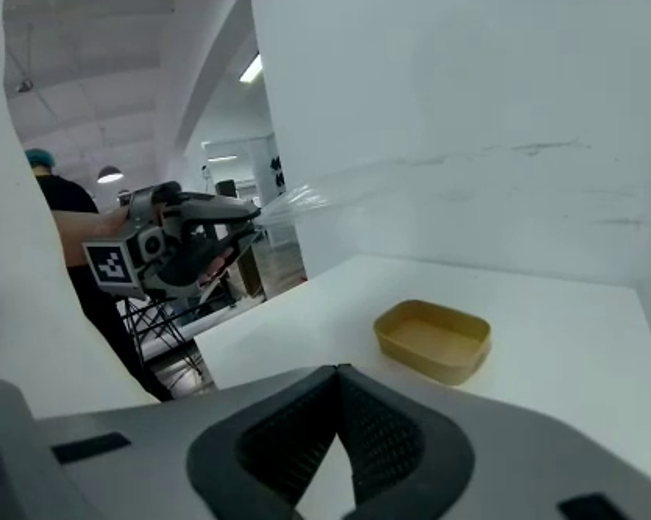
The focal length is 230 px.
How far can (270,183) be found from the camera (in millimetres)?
4684

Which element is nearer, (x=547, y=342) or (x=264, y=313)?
(x=547, y=342)

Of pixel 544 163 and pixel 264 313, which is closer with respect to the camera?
pixel 544 163

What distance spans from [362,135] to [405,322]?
0.580 meters

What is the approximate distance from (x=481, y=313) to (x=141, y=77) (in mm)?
4610

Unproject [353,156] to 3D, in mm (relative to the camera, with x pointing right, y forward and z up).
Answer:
(93, 747, 346)

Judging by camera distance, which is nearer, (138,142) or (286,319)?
(286,319)

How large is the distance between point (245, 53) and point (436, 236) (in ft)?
11.259

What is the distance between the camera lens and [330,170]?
0.855m

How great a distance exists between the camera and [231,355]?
44.0cm

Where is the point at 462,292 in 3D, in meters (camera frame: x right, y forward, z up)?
(0.296, 0.464, -0.073)

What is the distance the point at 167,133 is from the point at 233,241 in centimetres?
386.7

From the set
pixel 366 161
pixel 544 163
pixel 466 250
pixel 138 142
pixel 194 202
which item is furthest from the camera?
pixel 138 142

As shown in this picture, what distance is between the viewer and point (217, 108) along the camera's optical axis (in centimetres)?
351.7

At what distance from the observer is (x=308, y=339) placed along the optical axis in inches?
17.48

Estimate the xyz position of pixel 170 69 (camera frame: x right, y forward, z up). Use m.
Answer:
(-1.884, 2.067, 2.268)

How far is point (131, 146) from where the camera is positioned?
3654 millimetres

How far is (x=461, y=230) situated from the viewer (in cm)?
55.0

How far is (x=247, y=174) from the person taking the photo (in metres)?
4.496

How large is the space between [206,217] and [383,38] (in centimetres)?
69.8

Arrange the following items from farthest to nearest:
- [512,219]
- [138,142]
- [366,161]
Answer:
[138,142], [366,161], [512,219]

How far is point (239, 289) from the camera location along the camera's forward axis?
8.357 ft

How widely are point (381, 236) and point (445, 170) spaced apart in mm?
301
